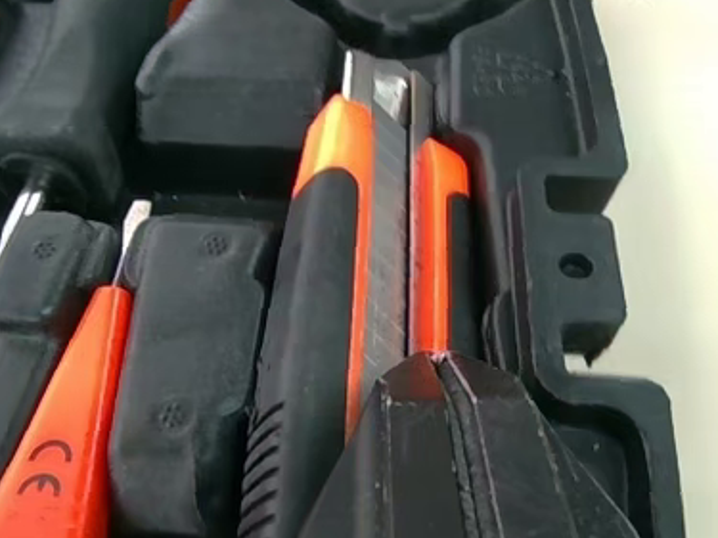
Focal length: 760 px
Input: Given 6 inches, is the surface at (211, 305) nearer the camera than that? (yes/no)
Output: yes
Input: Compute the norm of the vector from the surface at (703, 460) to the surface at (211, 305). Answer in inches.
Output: 3.2 inches
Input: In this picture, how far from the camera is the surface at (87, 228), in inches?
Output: 4.6 inches
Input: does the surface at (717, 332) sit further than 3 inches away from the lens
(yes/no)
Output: yes
